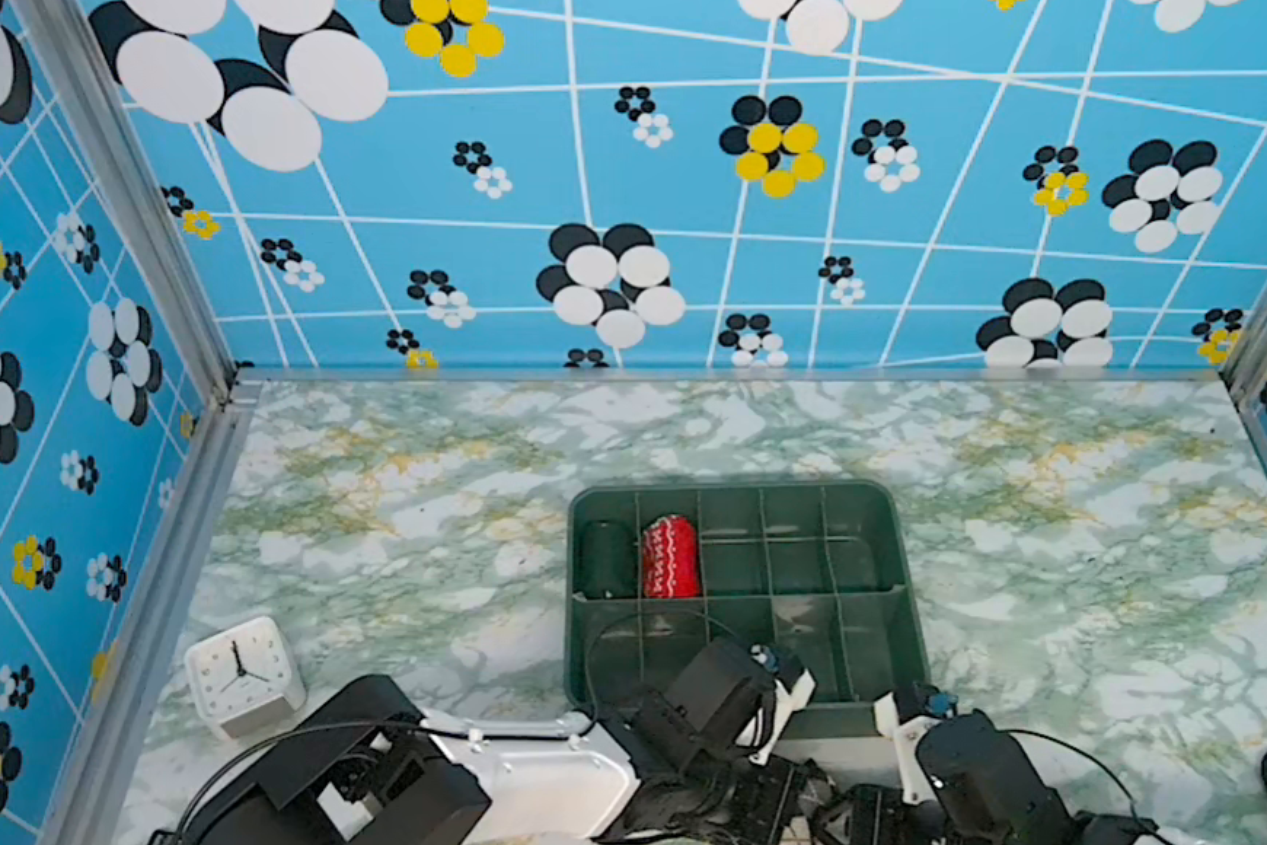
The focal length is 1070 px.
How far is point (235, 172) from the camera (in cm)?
106.8
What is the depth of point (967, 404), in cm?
120.1
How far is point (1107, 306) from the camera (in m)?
1.192
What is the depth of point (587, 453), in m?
1.161
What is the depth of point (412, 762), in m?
0.526
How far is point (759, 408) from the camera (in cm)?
119.2
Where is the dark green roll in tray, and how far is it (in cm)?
(606, 552), 100.7 cm
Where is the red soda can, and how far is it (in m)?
(672, 547), 1.006 m
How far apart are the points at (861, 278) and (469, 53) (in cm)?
47.0
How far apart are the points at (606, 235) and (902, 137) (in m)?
0.316
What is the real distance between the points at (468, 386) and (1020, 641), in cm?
64.8
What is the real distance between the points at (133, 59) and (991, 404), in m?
0.928
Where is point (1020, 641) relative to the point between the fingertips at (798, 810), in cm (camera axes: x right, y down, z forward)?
22.3, -12.3, 11.5
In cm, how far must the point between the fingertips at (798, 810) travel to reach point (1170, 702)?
36.3
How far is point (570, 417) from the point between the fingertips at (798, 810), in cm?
50.3
